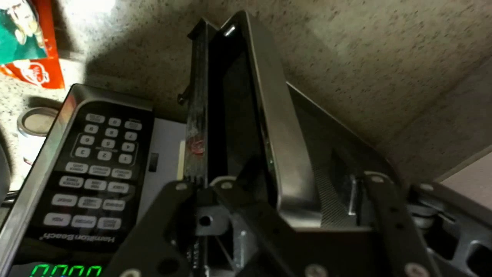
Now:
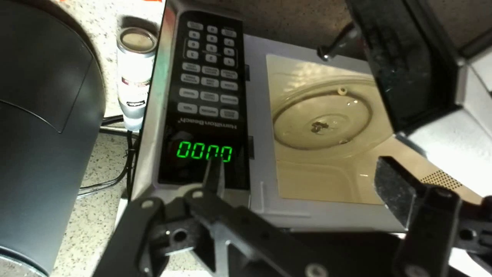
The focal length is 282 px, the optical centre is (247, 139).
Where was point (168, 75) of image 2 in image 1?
[45, 180]
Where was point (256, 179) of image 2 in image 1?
out of view
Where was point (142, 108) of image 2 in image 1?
hidden
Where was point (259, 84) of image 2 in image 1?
[165, 176]
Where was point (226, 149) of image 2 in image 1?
[94, 269]
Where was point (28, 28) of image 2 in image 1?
out of view
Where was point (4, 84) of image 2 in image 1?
out of view
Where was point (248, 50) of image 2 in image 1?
[157, 138]
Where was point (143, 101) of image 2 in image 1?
hidden
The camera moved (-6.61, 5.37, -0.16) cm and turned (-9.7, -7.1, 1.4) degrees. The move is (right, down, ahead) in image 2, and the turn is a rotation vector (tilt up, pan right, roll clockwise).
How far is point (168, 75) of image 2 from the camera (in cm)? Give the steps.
Match in image 1: (45, 180)
Lens distortion: small
Without the rotation = (45, 180) rotated by (9.7, 7.1, -1.4) degrees = (96, 135)
Disparity in x = 96 − 168 = -72 px
Pixels from centre = 96 − 247 = -151 px
Depth = (focal length × move right − pixels from centre × move ahead) / disparity = (282 × (-6.61) − (-151) × (-0.16)) / (-72) = (-1864.02 − 24.16) / (-72) = -1888.18 / (-72) = 26.2 cm
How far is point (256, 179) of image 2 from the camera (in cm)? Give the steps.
Match in image 1: out of view, so can't triangulate
Depth by eye ≈ 26.8 cm
